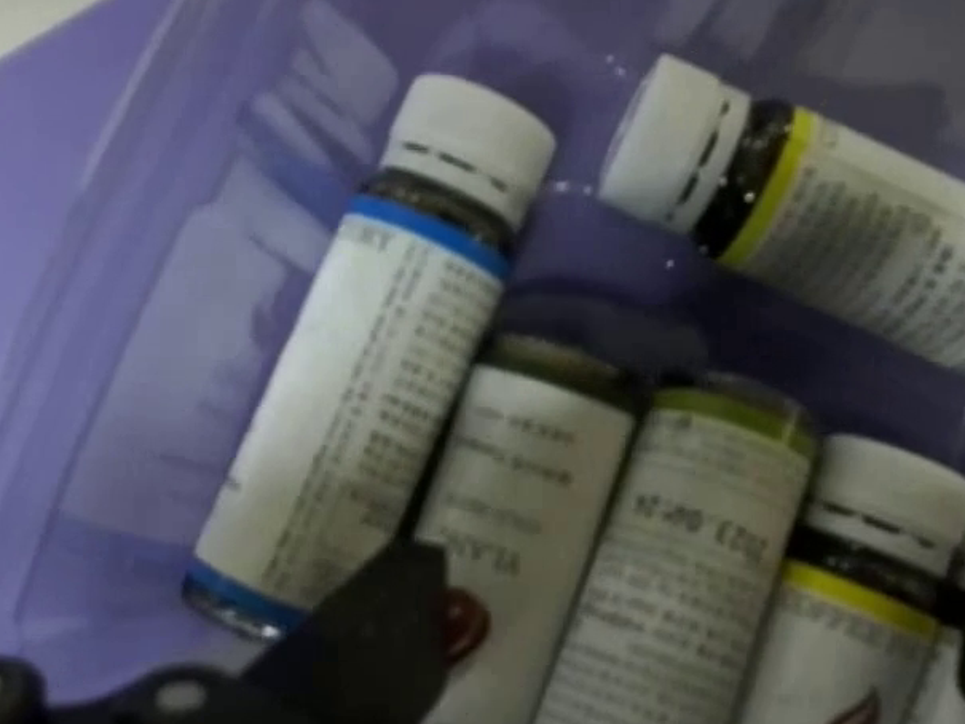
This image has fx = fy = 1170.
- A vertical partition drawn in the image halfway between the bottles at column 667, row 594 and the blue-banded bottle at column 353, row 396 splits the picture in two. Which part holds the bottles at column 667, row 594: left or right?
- Right.
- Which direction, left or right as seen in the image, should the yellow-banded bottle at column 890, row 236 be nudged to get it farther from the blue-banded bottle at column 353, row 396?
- Right.
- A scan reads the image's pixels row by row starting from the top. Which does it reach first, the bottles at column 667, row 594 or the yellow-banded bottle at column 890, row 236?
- The yellow-banded bottle.
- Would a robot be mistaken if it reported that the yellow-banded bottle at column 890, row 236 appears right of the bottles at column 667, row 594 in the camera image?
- No.
